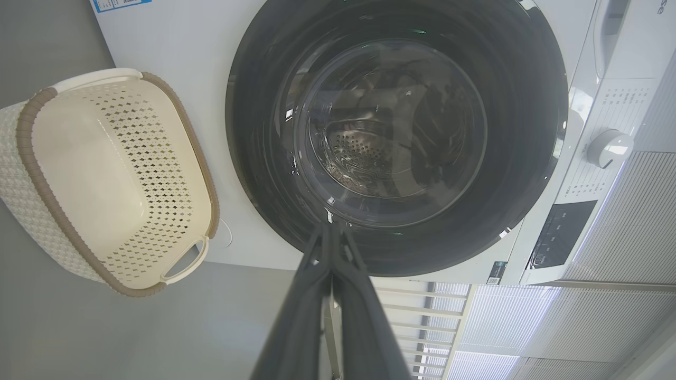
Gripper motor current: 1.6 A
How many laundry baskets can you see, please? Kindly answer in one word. One
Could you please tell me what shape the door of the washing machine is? The door is round.
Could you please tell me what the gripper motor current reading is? The gripper motor current is 1.6 A.
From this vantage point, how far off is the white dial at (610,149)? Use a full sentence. In this image, the depth of the white dial at (610,149) is roughly 340 millimetres.
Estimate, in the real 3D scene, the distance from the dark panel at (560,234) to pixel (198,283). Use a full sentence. The vector from the dark panel at (560,234) to pixel (198,283) has a length of 770 millimetres.
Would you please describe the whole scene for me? The photo shows a white front-loading machine with a dark-rimmed door, turned sideways in the view, with a control knob and a dark panel on its front. A pale, perforated basket with brown trim is beside it. Dark gripper fingers reach in from the edge of the photo, and ribbed panels and a pale rack-like frame are also visible.
